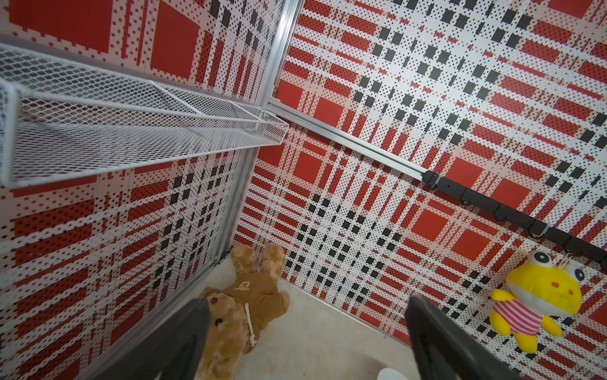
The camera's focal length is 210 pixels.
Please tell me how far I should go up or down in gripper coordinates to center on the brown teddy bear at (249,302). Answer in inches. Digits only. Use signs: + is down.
12.4
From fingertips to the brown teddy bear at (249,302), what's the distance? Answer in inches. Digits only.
16.2
